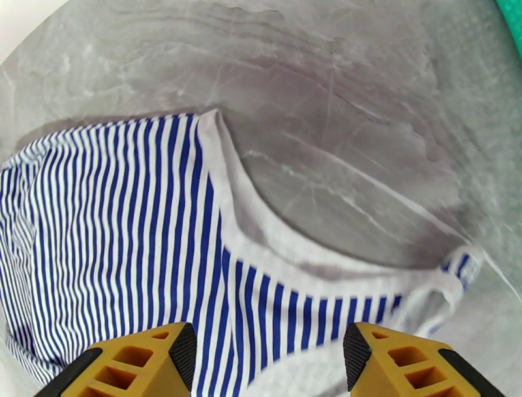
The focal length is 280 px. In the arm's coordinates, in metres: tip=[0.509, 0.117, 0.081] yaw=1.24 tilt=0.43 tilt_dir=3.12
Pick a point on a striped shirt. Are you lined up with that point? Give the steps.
Striped shirt: pixel (124, 240)
Going straight down, the gripper lands at: (289, 276)
Error right in the image ≈ -0.114 m
Error up in the image ≈ 0.017 m
Image right, in the arm's axes = (cos(yaw), sin(yaw)) = (cos(1.24), sin(1.24)) = (0.325, 0.946)
Image up, in the arm's axes = (-sin(yaw), cos(yaw)) = (-0.946, 0.325)
Move = error right · image right + error up · image up = -0.114 · (0.325, 0.946) + 0.017 · (-0.946, 0.325) = (-0.053, -0.102) m
New position = tip + move = (0.509, 0.117) + (-0.053, -0.102) = (0.456, 0.015) m
Length of the move = √((-0.053)² + (-0.102)²) = 0.115 m
Lined up (within 0.02 m)? 0.115 ≥ 0.02, so no
